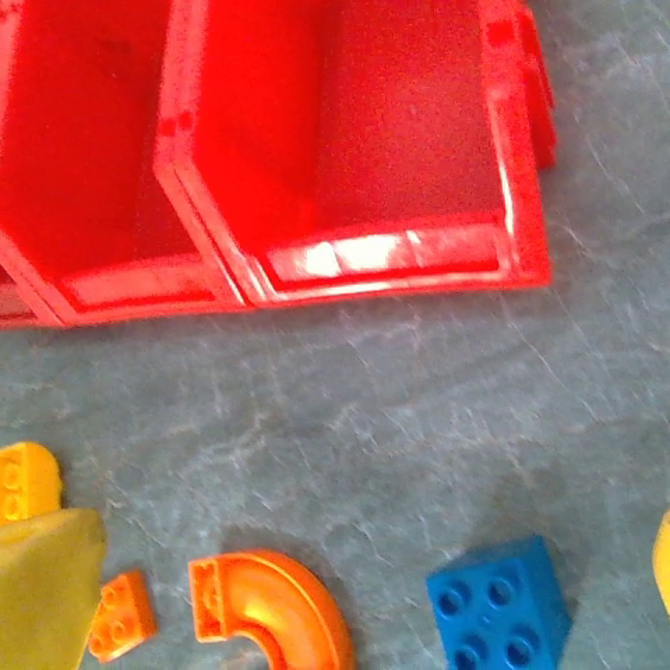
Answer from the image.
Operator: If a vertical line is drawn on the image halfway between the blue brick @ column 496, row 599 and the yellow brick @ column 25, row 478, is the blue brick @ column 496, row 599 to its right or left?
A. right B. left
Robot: A
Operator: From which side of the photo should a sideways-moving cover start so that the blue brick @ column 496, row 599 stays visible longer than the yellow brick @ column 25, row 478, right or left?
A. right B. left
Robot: B
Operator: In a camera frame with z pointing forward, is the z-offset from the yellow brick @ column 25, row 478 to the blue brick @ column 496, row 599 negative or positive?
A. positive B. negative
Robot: B
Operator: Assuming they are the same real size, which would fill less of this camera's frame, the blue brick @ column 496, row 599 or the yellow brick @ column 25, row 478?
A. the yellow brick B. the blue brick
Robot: A
